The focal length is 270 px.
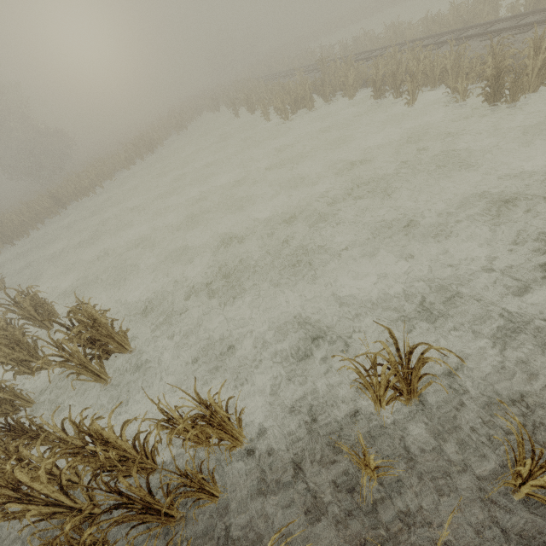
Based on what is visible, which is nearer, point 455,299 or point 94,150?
point 455,299

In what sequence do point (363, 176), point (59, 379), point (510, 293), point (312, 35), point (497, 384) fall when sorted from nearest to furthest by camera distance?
1. point (497, 384)
2. point (510, 293)
3. point (59, 379)
4. point (363, 176)
5. point (312, 35)

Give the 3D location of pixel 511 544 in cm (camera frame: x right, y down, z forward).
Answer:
(238, 272, 273)

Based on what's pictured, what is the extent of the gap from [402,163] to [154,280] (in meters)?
9.21

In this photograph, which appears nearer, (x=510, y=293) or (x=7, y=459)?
(x=510, y=293)

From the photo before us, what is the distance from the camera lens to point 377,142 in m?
10.8

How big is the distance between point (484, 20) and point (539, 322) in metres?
17.7

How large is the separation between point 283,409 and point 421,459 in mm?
2032

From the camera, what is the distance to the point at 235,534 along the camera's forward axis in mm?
3586

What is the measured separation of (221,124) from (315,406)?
2704 centimetres

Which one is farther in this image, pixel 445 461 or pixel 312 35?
pixel 312 35

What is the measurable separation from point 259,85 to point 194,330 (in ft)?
85.9

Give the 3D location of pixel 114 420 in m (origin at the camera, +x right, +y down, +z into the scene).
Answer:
(-3.31, 3.08, 5.71)

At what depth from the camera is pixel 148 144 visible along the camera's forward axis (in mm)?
25969

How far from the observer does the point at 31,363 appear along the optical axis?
8.21 meters

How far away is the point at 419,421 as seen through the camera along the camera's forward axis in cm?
376

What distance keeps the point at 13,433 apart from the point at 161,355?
116 inches

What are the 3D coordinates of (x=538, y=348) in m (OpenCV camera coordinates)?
(3.77, 1.07, 3.87)

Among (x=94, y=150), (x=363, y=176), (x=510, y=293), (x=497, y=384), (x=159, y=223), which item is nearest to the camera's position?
(x=497, y=384)

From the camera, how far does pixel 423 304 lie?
505 centimetres

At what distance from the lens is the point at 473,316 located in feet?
14.9

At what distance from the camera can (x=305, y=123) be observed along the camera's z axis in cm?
1619
